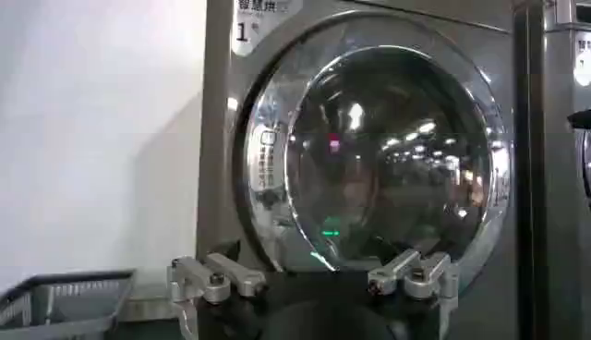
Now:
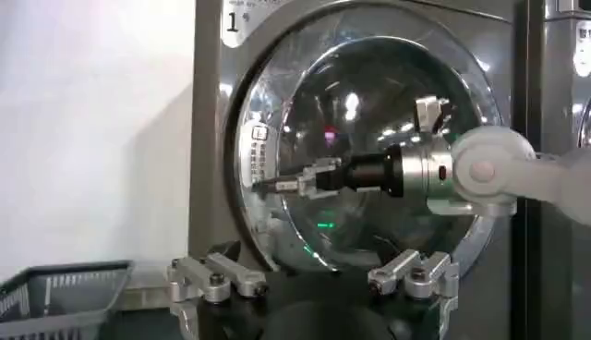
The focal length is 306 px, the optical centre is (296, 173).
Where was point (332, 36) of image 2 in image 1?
[338, 46]
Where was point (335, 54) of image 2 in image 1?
[341, 64]
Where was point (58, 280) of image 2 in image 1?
[61, 289]
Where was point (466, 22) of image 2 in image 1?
[468, 33]
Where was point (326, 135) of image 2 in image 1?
[332, 143]
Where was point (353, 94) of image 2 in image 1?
[357, 104]
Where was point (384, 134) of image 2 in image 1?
[389, 143]
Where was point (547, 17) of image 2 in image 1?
[546, 28]
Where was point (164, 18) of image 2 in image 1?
[172, 31]
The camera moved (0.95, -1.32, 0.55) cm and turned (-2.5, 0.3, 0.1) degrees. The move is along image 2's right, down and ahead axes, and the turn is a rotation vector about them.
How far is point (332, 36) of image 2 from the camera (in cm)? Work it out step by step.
In image 1: (338, 46)
Lens distortion: small
Without the rotation = (338, 46) rotated by (2.5, -0.3, -0.1) degrees = (337, 30)
Parallax in y = 30 − 36 = -6 px, too small to triangulate
Depth by eye ≈ 55.4 cm
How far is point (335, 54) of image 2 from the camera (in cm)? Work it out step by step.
In image 1: (341, 64)
Lens distortion: small
Without the rotation = (341, 64) rotated by (2.5, -0.3, -0.1) degrees = (340, 49)
Parallax in x = 340 − 335 = 5 px, too small to triangulate
Depth by eye ≈ 55.0 cm
